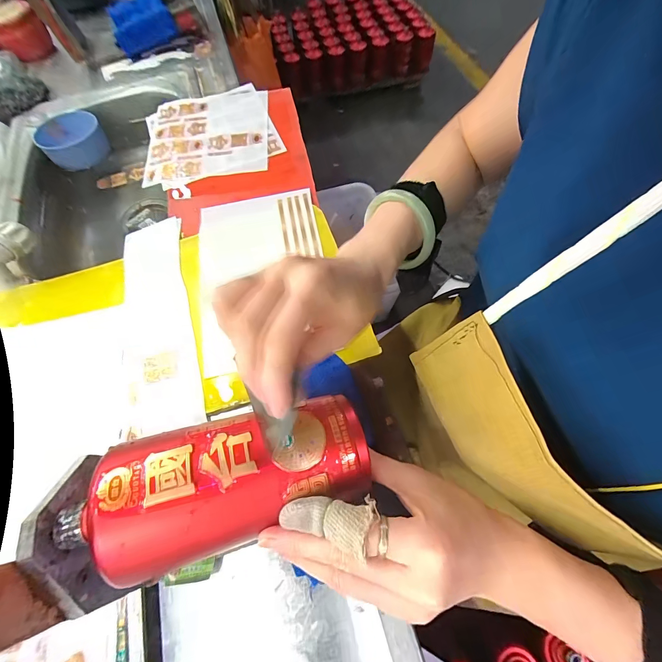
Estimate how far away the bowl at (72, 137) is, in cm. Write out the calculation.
Opposite edges: (38, 148), (97, 118)
Actual size ≈ 12.3 cm
Size in the image = √((97 - 38)² + (148 - 118)²) = 66 px
Focal length ≈ 320 px
Distance = focal length × actual size / size in the image = 320 × 12.3 / 66 = 59.6 cm
